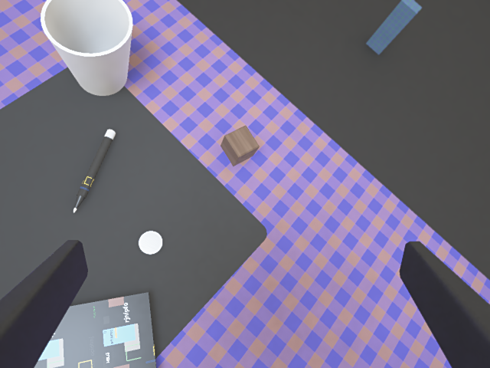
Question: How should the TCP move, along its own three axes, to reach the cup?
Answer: left 166 mm, up 59 mm, forward 319 mm

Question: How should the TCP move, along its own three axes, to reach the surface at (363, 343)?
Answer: right 129 mm, down 246 mm, forward 182 mm

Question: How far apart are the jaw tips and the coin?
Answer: 266 mm

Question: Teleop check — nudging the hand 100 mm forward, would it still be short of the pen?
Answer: yes

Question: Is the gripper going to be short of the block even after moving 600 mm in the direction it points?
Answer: no

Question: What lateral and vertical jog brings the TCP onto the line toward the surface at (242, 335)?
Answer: left 2 mm, down 217 mm

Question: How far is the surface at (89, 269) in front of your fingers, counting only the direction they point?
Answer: 183 mm

